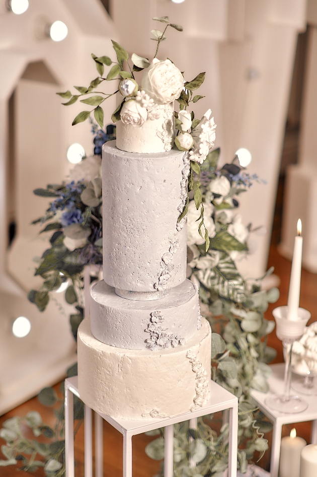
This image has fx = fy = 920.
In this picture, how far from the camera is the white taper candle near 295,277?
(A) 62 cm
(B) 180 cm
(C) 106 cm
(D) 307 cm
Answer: B
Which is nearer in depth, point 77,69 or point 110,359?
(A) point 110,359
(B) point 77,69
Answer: A
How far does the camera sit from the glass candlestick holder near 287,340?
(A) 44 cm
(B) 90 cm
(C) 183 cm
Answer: C
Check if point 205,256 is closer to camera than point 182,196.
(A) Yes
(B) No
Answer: B
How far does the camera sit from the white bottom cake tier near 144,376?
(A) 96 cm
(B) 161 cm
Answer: B
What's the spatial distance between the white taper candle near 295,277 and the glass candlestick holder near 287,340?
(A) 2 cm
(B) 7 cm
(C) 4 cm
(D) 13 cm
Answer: D
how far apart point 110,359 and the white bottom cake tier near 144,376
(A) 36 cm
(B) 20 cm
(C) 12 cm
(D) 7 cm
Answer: D
